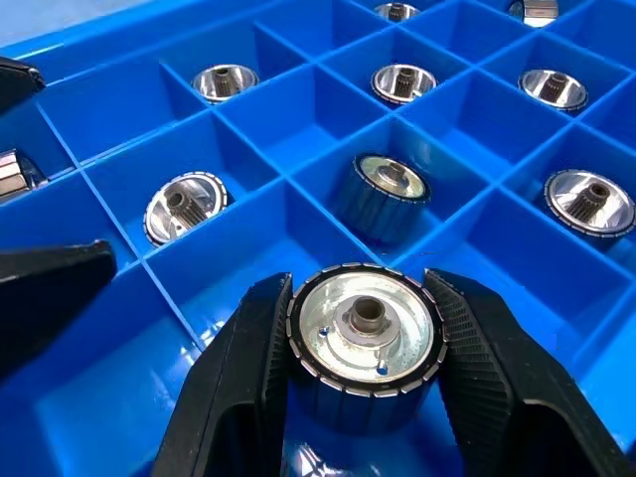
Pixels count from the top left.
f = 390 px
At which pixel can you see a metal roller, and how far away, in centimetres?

365,343, 8.0 centimeters

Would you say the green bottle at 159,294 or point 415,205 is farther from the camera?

Not in the image

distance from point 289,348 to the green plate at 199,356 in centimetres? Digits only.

Not visible

